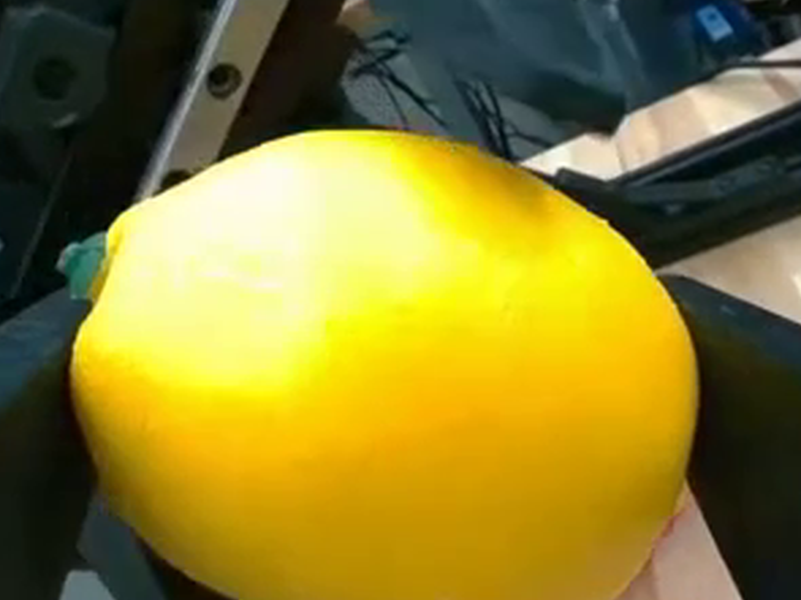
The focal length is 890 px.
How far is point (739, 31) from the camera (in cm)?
194.4
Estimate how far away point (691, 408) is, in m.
0.084
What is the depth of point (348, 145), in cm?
8.4
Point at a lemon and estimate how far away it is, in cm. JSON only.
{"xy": [384, 357], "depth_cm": 7.1}
